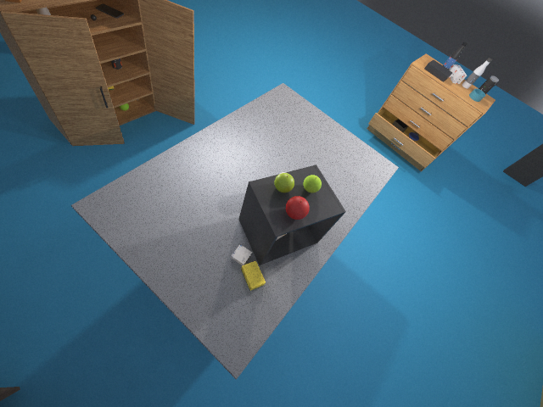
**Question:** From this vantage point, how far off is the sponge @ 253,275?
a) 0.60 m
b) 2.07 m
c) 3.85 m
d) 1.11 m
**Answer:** d

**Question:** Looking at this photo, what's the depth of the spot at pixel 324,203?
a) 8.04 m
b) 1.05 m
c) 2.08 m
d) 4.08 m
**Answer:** b

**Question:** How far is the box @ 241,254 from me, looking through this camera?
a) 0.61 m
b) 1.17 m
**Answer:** b

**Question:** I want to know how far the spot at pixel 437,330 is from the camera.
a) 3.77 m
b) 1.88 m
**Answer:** b

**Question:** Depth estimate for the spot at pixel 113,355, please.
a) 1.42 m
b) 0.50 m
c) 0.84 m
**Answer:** a

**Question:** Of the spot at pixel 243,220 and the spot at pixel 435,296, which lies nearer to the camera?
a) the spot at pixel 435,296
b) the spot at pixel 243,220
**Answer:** b

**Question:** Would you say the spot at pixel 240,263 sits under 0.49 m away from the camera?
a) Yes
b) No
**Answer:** b

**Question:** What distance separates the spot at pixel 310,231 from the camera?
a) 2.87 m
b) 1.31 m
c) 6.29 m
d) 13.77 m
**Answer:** b

